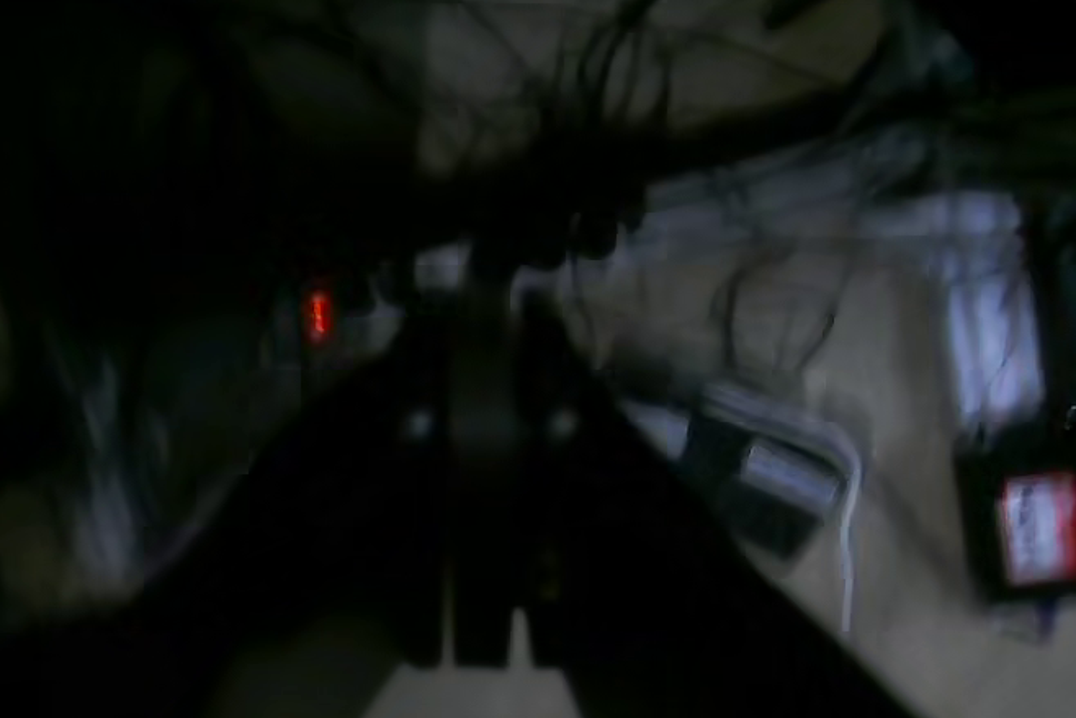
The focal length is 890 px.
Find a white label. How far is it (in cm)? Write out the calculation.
Position in the image: (1042, 499)
Endpoints: (1037, 476), (1049, 582)
Span in pixels = √((1049 - 1037)² + (582 - 476)²) = 107 px
Real span ≈ 8.5 cm
Distance = focal length × real span / span in pixels = 890 × 8.5 / 107 = 70.7 cm
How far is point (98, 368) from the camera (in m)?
0.873
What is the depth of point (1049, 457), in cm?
69.1
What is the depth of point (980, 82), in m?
0.553
